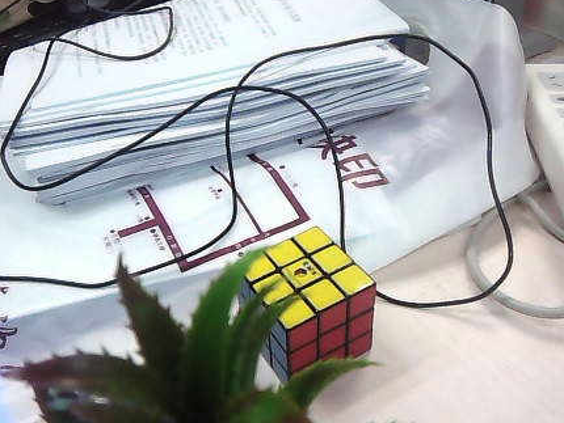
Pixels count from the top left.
Find the distance between pixel x=74, y=218 and the camera.
A: 41.2 cm
B: 18.7 cm
A
Estimate how far from the lens pixel x=224, y=204 is.
A: 90.0 cm
B: 193.4 cm
C: 415.6 cm
D: 41.9 cm
D
Pixel x=241, y=355 — depth?
A: 9.6 cm
B: 4.6 cm
A
What depth does the camera see pixel x=13, y=282 at?
A: 21.4 cm
B: 37.5 cm
C: 12.2 cm
B
Tell me whether pixel x=74, y=11 is closer to the camera than pixel x=466, y=54.
A: Yes
B: No
B
Depth estimate for pixel x=188, y=7, please.
A: 57.3 cm
B: 81.9 cm
A
